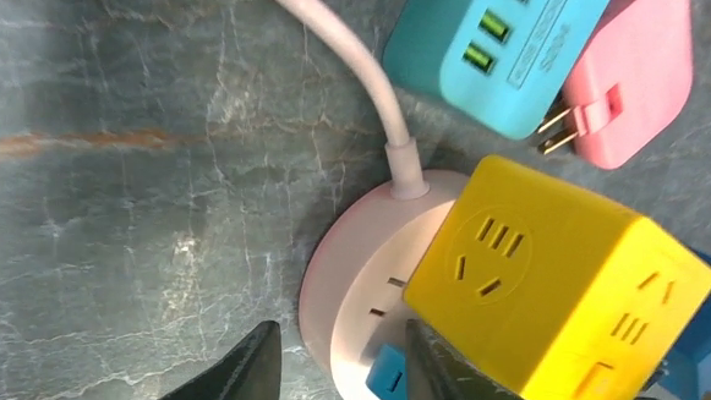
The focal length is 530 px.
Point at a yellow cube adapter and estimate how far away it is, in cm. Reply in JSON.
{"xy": [557, 285], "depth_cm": 13.8}
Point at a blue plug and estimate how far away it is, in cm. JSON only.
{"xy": [496, 26], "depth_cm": 15.2}
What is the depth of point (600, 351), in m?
0.147
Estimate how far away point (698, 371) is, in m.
0.266
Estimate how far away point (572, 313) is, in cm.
13.3
